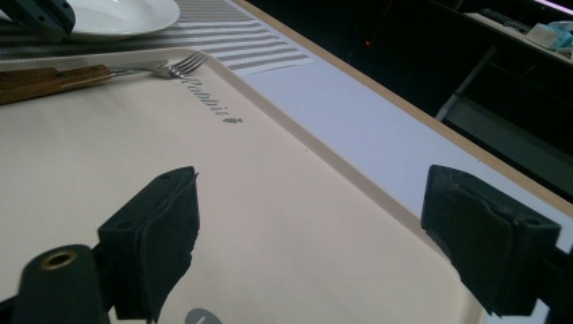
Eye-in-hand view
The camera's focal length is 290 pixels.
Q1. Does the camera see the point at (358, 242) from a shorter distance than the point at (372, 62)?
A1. yes

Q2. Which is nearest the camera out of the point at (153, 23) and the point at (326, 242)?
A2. the point at (326, 242)

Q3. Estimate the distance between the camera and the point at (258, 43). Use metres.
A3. about 0.458 metres

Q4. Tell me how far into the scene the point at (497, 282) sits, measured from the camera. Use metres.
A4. about 0.069 metres

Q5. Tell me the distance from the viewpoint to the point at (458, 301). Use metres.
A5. about 0.211 metres

